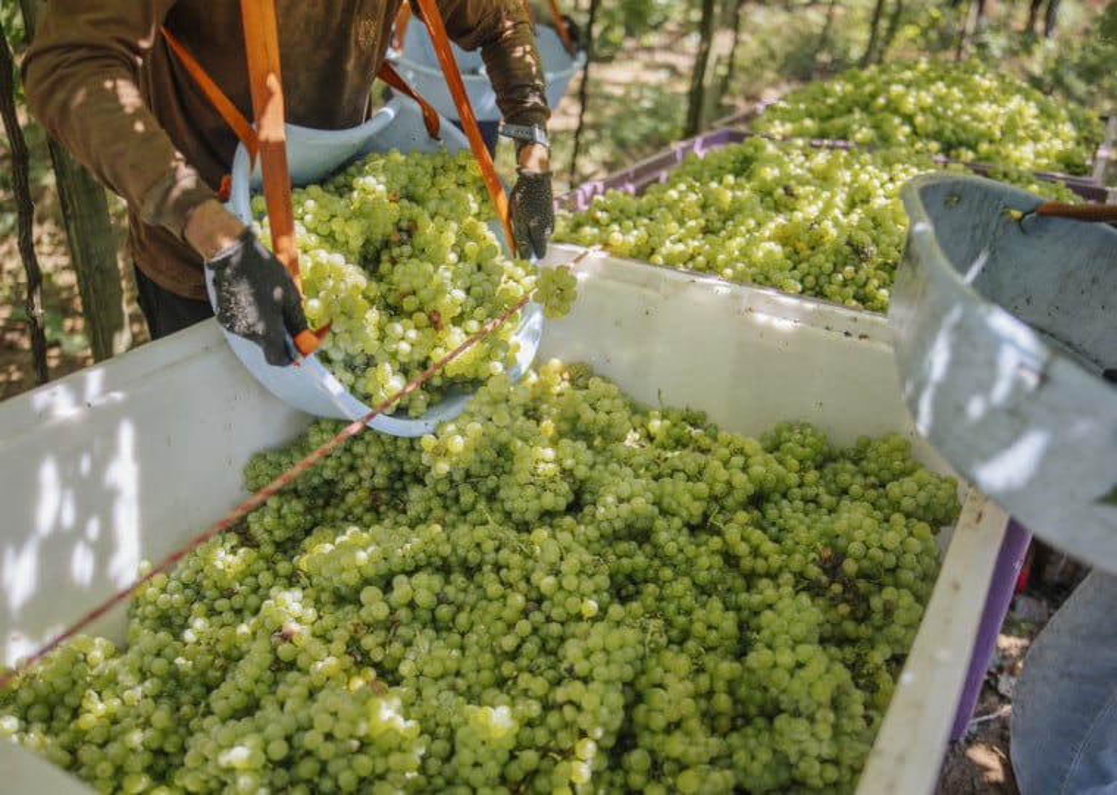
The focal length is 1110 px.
* **width (the black glove at pixel (257, 297)) (meters):** 0.11
* **the orange strap at pixel (216, 97) z distance from camera (meters):** 1.62
* **true distance the orange strap at pixel (216, 97) to the black glove at pixel (257, 297) (meters):** 0.34
